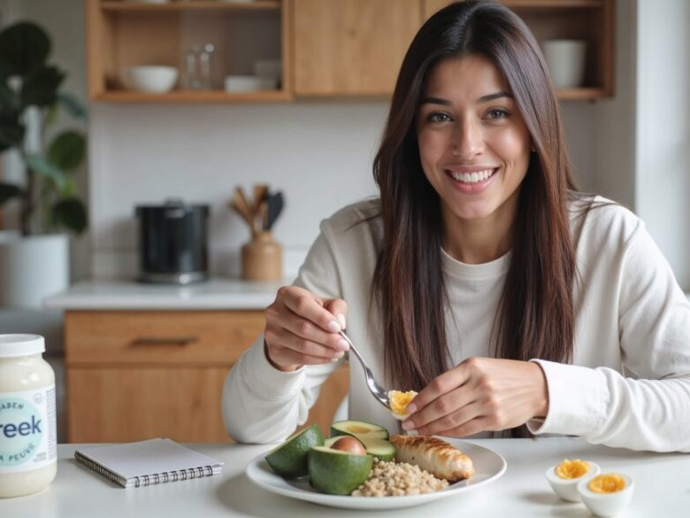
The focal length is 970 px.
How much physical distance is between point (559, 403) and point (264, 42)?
2.46m

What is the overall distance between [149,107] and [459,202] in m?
2.14

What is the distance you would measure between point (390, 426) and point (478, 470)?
0.43 meters

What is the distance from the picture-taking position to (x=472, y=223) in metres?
1.75

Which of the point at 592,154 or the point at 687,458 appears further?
the point at 592,154

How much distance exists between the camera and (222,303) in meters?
2.96

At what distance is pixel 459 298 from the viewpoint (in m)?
1.72

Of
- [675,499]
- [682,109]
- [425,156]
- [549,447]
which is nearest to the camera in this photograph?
[675,499]

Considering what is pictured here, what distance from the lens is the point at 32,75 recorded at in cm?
556

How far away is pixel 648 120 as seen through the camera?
3.08 m

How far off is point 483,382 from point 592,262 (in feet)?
1.68

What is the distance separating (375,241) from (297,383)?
38 centimetres

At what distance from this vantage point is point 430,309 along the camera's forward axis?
66.6 inches

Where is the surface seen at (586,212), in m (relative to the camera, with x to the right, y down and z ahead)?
(0.42, -0.08, 1.70)

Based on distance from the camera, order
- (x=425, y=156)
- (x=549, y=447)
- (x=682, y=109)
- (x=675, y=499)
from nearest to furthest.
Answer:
(x=675, y=499) → (x=549, y=447) → (x=425, y=156) → (x=682, y=109)

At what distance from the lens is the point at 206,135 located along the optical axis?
353 cm

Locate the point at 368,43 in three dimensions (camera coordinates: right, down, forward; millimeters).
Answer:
(78, -713, 3232)

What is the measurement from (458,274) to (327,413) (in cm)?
141

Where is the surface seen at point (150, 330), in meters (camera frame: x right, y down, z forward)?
(-0.59, 0.22, 3.00)

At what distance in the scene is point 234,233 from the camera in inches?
140

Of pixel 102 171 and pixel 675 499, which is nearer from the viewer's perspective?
pixel 675 499

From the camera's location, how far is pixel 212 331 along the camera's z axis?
2988 mm

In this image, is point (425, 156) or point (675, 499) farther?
point (425, 156)
